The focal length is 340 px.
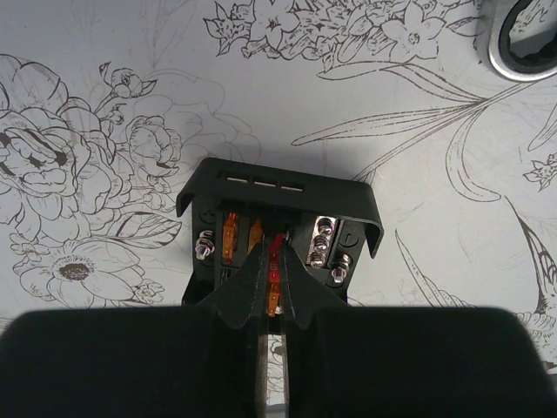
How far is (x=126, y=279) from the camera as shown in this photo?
0.224 m

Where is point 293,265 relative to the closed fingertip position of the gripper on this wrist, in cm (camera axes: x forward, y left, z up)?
(-3.6, -1.1, 0.0)

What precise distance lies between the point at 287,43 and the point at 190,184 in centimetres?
7.1

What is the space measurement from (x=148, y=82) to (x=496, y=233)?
186 mm

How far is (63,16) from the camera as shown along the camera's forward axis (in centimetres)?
13.8

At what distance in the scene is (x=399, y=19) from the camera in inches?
4.99

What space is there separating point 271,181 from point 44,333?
0.129 m

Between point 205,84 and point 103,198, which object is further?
point 103,198

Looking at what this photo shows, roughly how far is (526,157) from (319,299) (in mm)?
129

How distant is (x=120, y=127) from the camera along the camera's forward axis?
16.3 cm

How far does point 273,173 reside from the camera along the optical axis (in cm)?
16.2

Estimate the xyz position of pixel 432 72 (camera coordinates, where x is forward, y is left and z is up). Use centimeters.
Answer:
(13.6, -6.2, 5.5)

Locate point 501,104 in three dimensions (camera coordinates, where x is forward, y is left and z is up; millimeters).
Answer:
(140, -93, 44)

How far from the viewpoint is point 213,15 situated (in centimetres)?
13.2

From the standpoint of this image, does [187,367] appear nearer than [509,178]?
Yes

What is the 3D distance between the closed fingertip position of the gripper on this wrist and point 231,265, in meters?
0.030

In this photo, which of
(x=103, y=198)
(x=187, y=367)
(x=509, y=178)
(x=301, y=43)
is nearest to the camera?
(x=187, y=367)

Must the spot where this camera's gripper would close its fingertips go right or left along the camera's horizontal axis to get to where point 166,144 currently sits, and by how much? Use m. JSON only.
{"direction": "left", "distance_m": 0.048}

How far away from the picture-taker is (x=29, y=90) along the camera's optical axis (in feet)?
0.515

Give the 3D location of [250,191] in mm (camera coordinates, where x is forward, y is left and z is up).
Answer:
(148, 12, 8)

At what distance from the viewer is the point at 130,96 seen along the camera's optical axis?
0.154 metres

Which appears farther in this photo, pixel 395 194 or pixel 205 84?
pixel 395 194

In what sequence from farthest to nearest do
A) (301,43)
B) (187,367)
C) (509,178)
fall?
(509,178)
(301,43)
(187,367)

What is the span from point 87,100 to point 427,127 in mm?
155

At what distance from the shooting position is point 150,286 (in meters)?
0.225

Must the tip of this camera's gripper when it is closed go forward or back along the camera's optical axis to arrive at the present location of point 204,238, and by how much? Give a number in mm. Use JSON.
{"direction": "forward", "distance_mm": 22}

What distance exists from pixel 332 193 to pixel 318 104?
40 mm
